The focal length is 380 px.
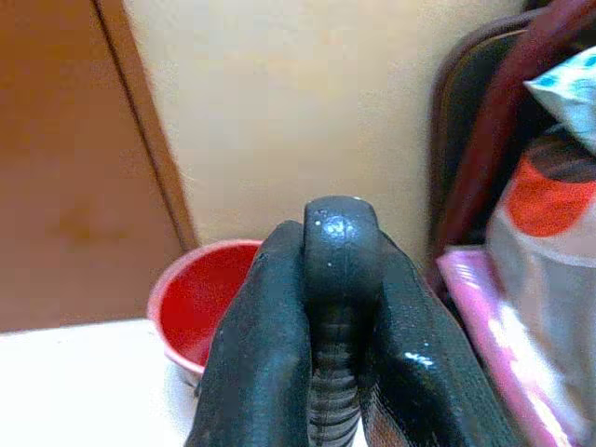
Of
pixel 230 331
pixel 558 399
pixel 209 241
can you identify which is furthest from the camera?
pixel 209 241

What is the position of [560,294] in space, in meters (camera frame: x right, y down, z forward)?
(0.309, 0.089, 0.443)

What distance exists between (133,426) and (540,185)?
2.741 ft

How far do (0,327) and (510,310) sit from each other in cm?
107.5

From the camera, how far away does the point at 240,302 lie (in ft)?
0.22

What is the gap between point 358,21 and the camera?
513 mm

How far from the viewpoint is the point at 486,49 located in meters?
0.50

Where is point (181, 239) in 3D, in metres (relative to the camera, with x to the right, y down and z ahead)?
(-0.237, 0.041, 0.761)

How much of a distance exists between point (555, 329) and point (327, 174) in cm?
40.0

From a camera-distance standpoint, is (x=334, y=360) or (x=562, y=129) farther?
(x=562, y=129)

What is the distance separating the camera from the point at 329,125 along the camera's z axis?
60.9cm

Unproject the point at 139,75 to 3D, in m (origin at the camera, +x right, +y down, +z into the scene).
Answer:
(-0.230, -0.207, 0.543)

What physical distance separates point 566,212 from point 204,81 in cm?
50.1

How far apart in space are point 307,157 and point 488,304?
0.36 metres

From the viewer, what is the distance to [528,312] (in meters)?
0.50

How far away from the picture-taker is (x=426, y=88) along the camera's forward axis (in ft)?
1.89

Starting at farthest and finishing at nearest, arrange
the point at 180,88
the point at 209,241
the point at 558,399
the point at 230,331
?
the point at 209,241
the point at 180,88
the point at 558,399
the point at 230,331

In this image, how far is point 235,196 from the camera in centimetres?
70.0

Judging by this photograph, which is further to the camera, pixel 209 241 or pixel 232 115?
pixel 209 241

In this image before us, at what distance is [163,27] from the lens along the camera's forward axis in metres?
0.50

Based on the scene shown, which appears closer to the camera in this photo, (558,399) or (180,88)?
(558,399)

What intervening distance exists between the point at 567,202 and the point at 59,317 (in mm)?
1015

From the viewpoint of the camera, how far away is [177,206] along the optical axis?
2.319 feet
